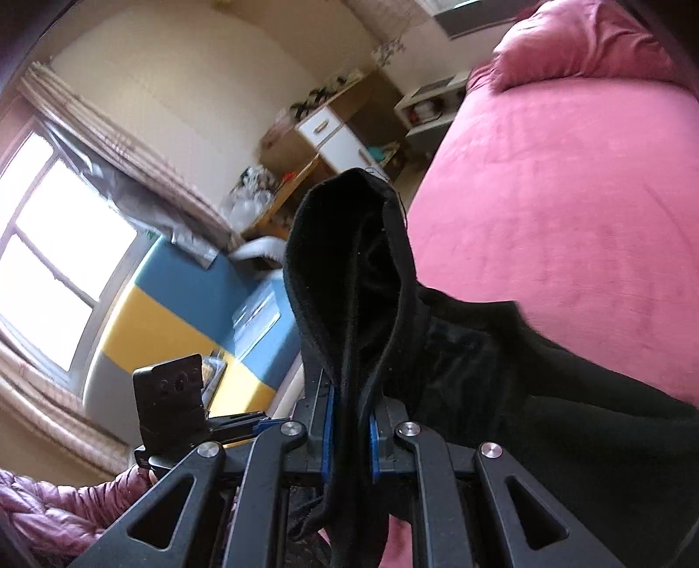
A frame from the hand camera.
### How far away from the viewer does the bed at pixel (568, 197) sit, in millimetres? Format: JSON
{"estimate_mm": 276}

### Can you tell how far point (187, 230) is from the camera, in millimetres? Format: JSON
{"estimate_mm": 1034}

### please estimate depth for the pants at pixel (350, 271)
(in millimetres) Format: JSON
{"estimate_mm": 111}

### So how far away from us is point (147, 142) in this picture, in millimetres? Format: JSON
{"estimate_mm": 927}

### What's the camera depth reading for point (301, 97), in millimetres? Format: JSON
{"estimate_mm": 1495}

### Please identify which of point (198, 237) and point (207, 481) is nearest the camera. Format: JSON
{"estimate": "point (207, 481)"}

